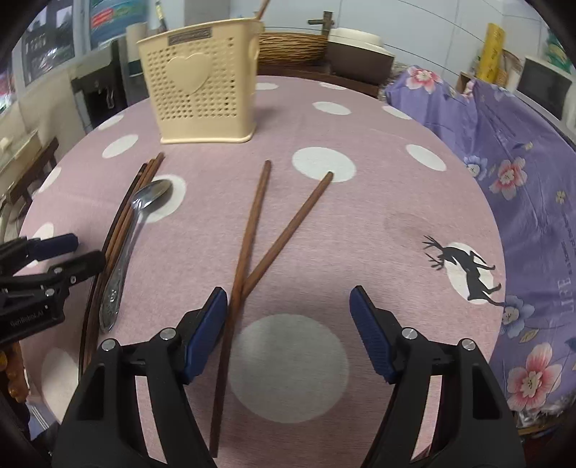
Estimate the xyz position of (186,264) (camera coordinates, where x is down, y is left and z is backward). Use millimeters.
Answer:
(23, 74, -148)

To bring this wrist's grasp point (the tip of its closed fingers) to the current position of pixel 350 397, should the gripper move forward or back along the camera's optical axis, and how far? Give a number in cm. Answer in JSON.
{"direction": "back", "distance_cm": 3.0}

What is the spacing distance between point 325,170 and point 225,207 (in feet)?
0.370

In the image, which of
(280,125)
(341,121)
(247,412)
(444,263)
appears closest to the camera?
(247,412)

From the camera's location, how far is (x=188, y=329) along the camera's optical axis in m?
0.078

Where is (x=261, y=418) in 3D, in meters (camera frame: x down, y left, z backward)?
(0.103, 0.015, -0.090)

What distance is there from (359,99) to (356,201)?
37.1 cm

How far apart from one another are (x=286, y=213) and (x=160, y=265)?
0.110m

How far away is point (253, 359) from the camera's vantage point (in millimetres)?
113

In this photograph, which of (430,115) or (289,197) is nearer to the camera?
(289,197)

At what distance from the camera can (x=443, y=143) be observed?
1.085ft

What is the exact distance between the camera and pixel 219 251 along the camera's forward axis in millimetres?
158

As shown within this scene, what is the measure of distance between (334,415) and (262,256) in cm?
11.8

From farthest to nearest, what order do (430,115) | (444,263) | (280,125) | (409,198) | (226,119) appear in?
(430,115), (280,125), (226,119), (409,198), (444,263)

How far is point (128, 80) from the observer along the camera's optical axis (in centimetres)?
55.0

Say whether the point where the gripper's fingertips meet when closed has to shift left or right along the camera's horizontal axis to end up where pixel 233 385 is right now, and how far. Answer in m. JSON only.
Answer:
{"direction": "left", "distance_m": 0.032}

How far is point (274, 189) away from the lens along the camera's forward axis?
0.667 ft

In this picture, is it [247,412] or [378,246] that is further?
[378,246]

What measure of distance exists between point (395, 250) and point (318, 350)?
10.2 cm

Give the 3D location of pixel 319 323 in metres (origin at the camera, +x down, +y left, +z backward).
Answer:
(0.056, -0.020, -0.129)

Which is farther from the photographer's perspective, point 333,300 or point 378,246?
point 378,246

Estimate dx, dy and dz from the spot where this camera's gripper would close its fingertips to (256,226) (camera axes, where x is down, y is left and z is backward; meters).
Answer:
(-0.041, 0.027, -0.045)

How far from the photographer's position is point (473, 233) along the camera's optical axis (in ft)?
0.615

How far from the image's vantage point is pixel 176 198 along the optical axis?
18.9cm

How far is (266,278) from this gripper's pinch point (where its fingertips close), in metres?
0.024

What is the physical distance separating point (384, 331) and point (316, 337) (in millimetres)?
57

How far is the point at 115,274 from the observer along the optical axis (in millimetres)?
132
